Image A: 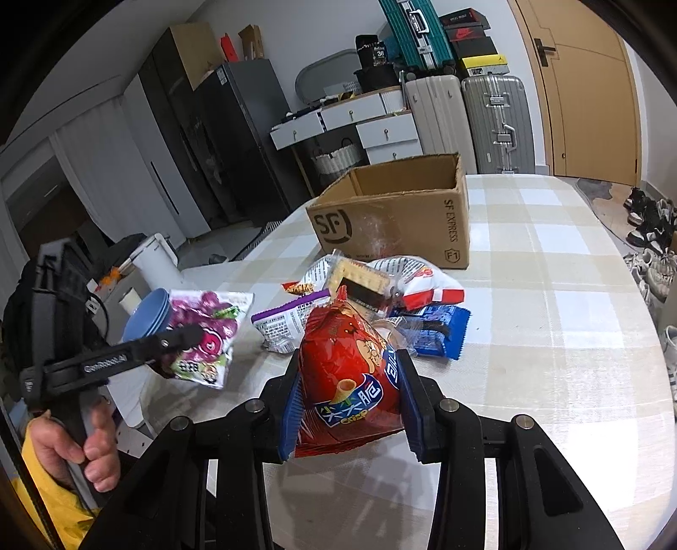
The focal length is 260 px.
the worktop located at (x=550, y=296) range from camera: 222 mm
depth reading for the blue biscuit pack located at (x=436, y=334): 199 mm
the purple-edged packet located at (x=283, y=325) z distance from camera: 264 mm
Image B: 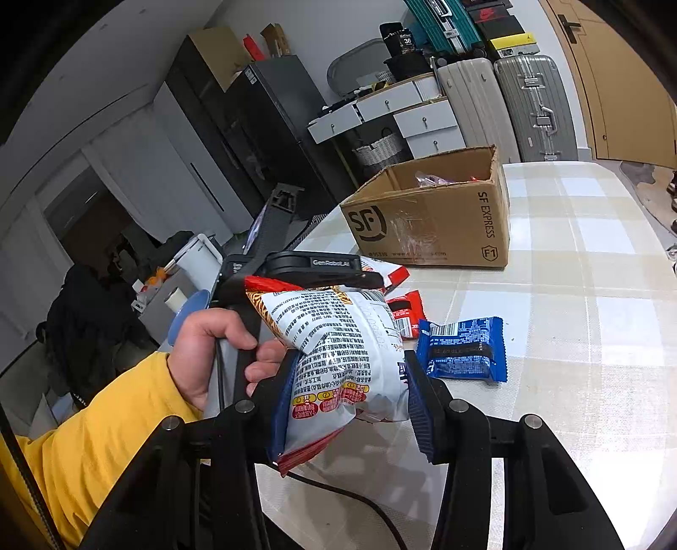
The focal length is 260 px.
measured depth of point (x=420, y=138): 1422 mm
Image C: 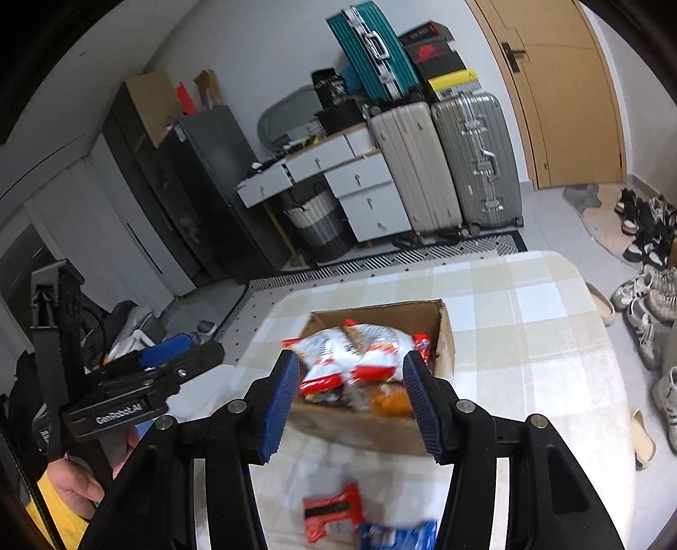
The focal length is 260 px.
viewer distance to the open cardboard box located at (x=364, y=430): 233 mm
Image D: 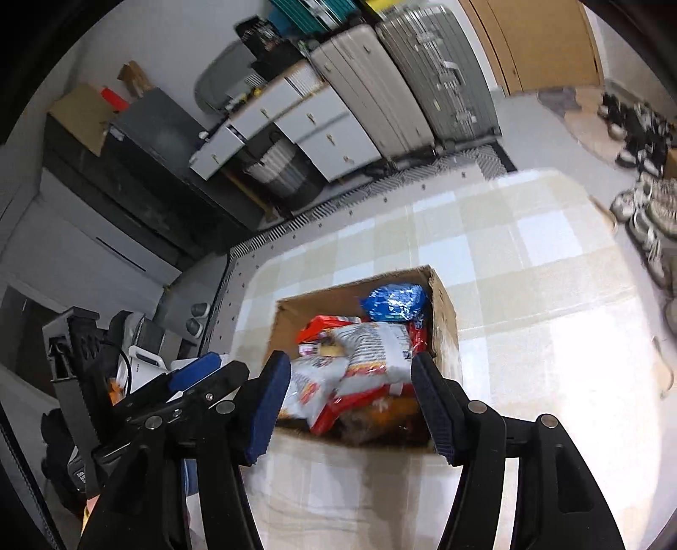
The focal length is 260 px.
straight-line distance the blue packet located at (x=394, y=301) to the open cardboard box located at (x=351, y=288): 55 mm
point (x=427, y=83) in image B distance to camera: 1122 mm
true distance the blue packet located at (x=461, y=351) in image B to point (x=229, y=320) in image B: 178 mm
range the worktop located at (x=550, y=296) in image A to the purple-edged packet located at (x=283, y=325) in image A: 290 mm
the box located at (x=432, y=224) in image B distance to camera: 272 mm
